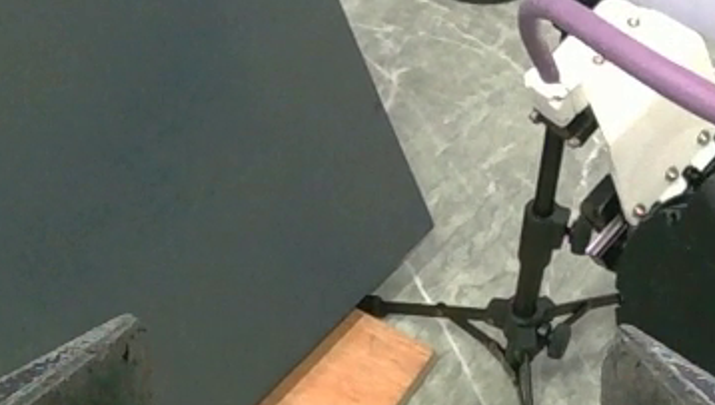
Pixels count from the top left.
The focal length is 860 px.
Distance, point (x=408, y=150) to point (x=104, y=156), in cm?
31.7 cm

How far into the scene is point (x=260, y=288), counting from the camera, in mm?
507 mm

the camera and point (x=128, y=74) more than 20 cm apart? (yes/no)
Yes

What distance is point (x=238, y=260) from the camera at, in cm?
49.4 cm

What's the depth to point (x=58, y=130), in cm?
41.9 cm

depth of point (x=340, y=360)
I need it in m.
0.550 m

